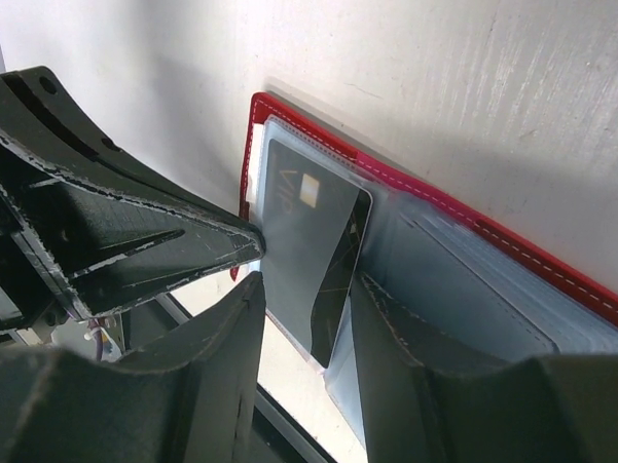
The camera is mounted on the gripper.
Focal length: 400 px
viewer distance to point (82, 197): 0.164 m
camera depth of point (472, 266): 0.119 m
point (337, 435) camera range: 0.194 m
